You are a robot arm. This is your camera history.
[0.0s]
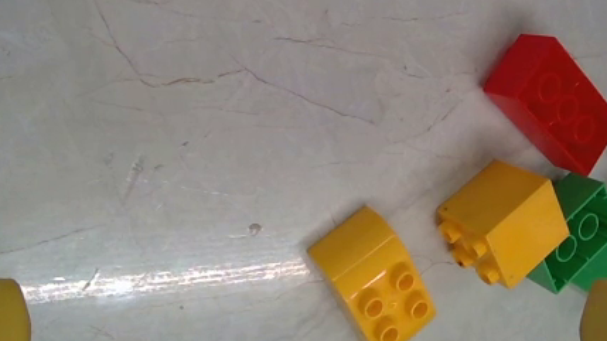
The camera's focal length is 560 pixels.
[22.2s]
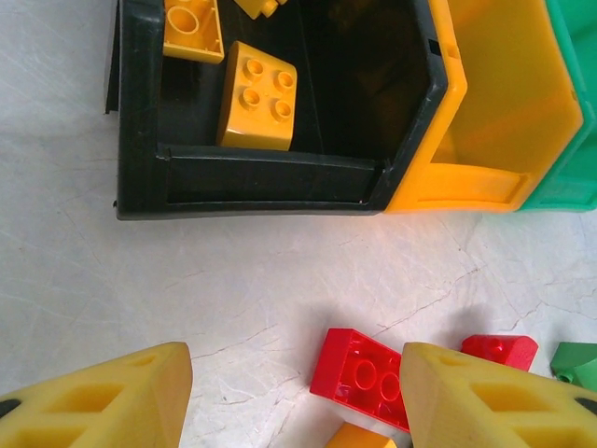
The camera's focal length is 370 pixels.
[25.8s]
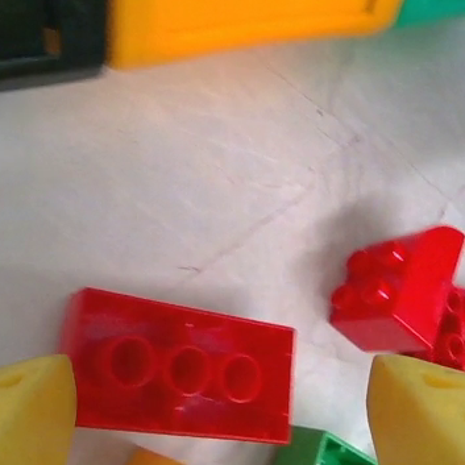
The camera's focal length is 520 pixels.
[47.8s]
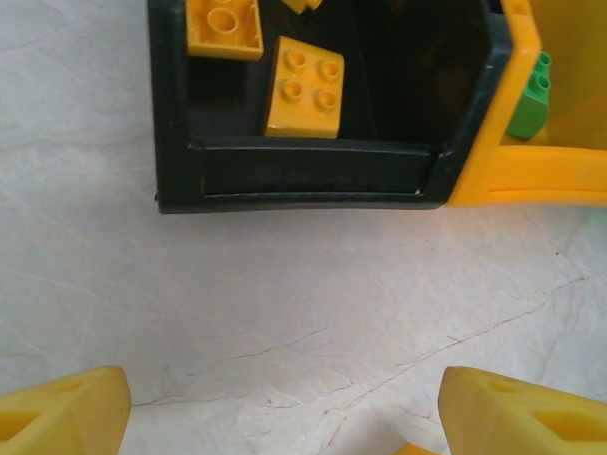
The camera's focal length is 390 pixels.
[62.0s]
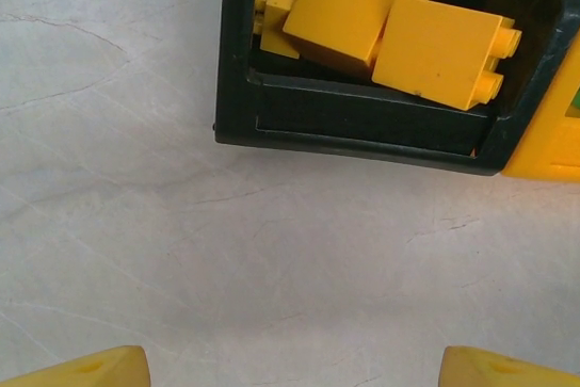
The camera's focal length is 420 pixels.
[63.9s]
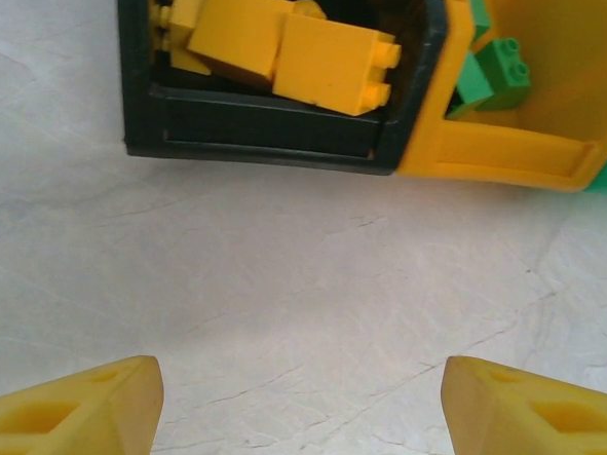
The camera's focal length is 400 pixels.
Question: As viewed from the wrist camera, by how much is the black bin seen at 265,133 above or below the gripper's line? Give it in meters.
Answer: up by 0.034 m

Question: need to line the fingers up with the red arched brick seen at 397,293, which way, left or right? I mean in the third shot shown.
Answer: right

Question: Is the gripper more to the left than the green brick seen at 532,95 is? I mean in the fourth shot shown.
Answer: yes

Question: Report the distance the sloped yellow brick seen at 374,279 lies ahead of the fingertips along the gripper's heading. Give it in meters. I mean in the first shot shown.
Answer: 0.094 m

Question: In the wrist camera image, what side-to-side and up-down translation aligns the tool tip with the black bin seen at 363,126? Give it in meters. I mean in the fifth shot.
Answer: right by 0.027 m and up by 0.031 m

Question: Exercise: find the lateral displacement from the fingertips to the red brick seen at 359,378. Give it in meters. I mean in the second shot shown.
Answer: right by 0.029 m

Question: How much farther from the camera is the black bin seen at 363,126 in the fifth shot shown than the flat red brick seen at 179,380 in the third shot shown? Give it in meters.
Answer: 0.028 m

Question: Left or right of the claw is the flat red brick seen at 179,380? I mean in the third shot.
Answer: left

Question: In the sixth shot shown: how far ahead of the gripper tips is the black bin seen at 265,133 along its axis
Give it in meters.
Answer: 0.100 m

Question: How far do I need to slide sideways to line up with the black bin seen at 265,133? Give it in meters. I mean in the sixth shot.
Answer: left by 0.015 m

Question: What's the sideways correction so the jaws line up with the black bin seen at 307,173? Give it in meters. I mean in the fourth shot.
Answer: right by 0.009 m

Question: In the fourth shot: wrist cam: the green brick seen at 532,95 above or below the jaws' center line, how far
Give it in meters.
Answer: up by 0.052 m

